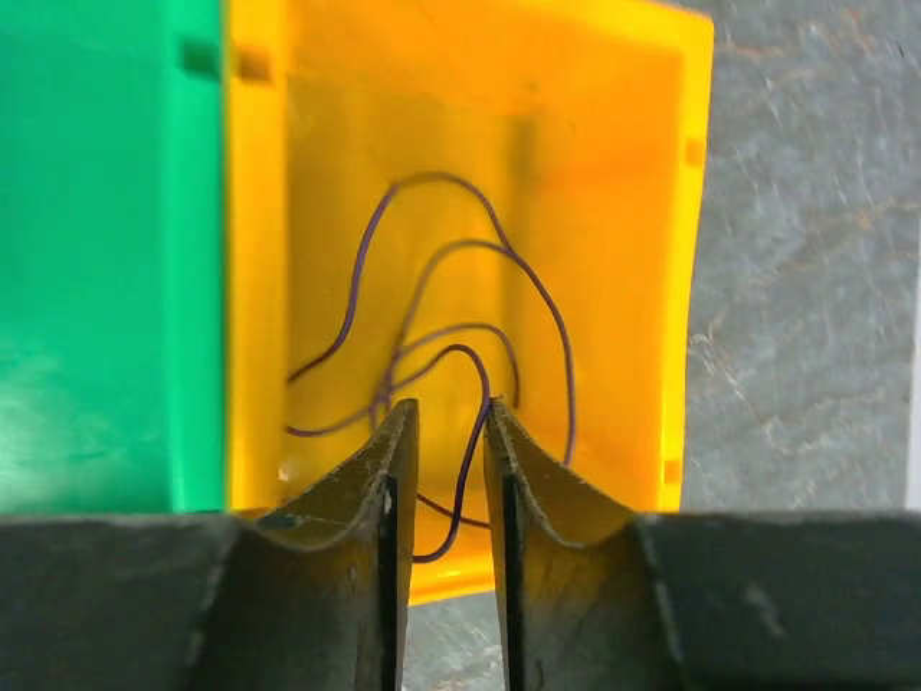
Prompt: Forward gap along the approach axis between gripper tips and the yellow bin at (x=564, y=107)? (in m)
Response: Along the tool axis, the yellow bin at (x=564, y=107) sits beyond the tool tip by 0.093m.

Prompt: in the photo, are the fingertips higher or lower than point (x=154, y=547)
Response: The fingertips are higher in the photo.

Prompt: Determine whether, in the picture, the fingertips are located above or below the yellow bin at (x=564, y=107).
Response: The fingertips appear below the yellow bin at (x=564, y=107) in the picture.

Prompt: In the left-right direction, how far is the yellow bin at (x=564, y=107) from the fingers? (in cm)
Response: The side offset from the fingertips to the yellow bin at (x=564, y=107) works out to 3.8cm right.

